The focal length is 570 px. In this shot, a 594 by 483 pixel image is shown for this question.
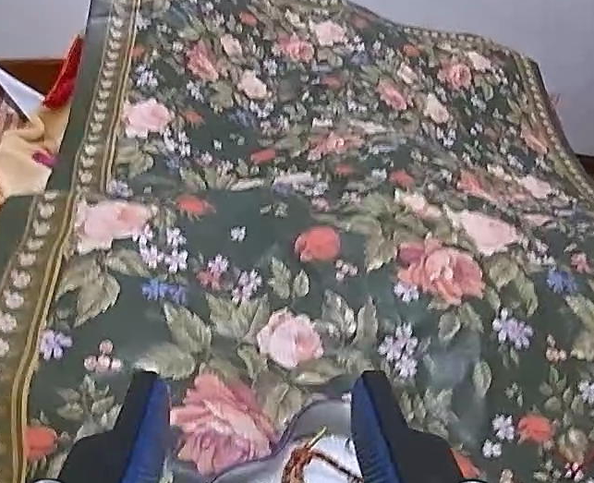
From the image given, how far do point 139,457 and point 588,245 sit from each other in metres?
0.418

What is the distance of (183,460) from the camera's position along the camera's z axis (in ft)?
0.768

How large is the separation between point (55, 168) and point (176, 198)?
0.696ft

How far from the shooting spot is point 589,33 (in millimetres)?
1677

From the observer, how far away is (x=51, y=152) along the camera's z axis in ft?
1.865

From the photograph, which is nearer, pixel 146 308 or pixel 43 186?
pixel 146 308

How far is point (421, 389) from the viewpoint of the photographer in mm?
291

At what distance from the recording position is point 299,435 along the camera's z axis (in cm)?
22.3

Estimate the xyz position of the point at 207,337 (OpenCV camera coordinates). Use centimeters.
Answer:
(-4.7, 5.1, 29.4)

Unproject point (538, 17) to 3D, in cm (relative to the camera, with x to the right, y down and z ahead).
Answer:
(78.9, -72.4, 162.5)

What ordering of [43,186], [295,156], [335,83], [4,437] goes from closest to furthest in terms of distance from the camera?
[4,437]
[43,186]
[295,156]
[335,83]

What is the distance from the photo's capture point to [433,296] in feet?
1.063

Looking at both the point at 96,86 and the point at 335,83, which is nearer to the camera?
the point at 96,86

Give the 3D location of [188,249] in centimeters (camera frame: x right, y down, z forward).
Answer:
(-6.6, 0.5, 34.2)

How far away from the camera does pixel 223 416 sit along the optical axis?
0.822ft

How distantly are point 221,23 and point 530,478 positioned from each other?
0.657 metres

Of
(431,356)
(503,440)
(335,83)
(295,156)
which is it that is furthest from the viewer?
(335,83)

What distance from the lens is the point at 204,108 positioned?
615 millimetres

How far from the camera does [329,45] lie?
80.1 centimetres

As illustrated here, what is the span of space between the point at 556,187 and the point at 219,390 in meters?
0.637

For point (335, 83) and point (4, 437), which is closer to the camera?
point (4, 437)

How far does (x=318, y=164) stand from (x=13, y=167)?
30.5cm

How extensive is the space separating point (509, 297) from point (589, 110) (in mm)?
1897
